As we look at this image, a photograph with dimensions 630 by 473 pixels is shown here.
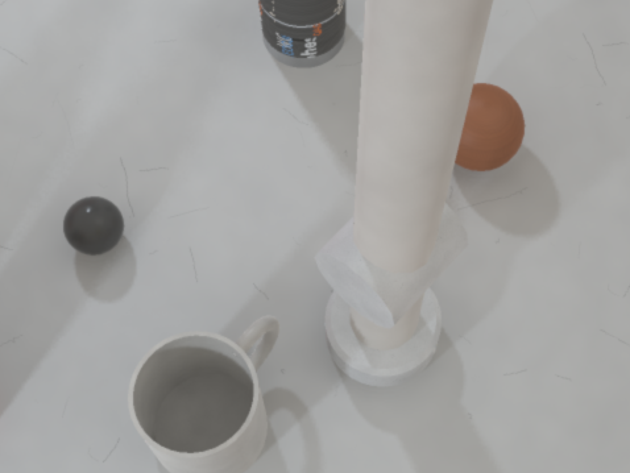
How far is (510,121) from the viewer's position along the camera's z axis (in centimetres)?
77.9

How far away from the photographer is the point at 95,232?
774 millimetres

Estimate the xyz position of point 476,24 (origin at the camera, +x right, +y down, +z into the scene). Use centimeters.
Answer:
(5.8, -7.7, 38.6)

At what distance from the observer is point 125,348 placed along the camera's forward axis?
780mm

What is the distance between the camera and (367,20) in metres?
0.404

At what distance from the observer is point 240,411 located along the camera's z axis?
75.6cm

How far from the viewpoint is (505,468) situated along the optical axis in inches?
29.16

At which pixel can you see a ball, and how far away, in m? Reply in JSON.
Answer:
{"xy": [94, 225], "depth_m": 0.773}

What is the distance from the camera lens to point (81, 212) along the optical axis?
2.545 feet

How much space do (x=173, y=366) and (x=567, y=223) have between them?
31.3cm

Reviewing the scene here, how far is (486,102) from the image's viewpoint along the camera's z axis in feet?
2.551

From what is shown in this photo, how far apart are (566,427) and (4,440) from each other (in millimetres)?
386

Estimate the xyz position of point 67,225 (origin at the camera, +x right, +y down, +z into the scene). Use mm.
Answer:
(-174, -8, 779)

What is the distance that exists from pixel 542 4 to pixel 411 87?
516mm
